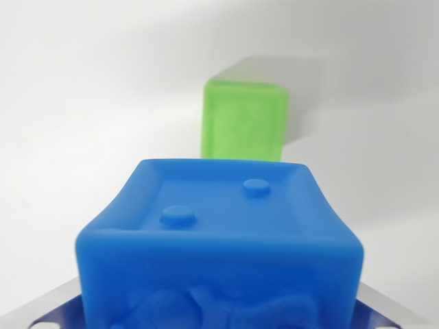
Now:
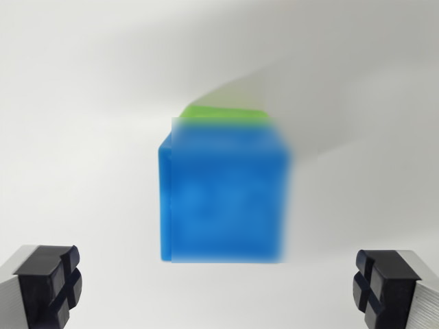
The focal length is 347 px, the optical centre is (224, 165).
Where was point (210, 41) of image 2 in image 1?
[228, 21]
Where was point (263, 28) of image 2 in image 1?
[276, 8]
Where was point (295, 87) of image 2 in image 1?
[305, 62]
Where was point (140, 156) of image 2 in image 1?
[164, 128]
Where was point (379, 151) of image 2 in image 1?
[381, 122]
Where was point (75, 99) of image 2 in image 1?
[106, 74]
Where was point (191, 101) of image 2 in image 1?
[210, 76]
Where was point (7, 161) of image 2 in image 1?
[44, 132]
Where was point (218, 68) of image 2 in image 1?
[235, 46]
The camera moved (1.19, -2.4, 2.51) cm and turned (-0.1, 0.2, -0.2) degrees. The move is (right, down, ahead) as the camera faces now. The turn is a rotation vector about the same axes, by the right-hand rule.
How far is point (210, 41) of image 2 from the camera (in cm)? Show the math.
In image 1: (228, 21)
Lens distortion: small
Corrected for the turn = (228, 21) rotated by (0.1, -0.2, 0.2) degrees = (227, 20)
Disparity in y = 20 − 41 = -21 px
Pixels from centre = 20 − 165 = -145 px
Depth = (focal length × move down − pixels from centre × move ahead) / disparity = (347 × (-2.4) − (-145) × 2.51) / (-21) = (-832.8 − (-363.95)) / (-21) = -468.85 / (-21) = 22.3 cm
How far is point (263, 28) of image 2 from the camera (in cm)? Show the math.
In image 1: (276, 8)
Lens distortion: small
Corrected for the turn = (276, 8) rotated by (0.1, -0.2, 0.2) degrees = (275, 8)
Disparity in y = 8 − 28 = -20 px
Pixels from centre = 8 − 165 = -157 px
Depth = (focal length × move down − pixels from centre × move ahead) / disparity = (347 × (-2.4) − (-157) × 2.51) / (-20) = (-832.8 − (-394.07)) / (-20) = -438.73 / (-20) = 21.9 cm
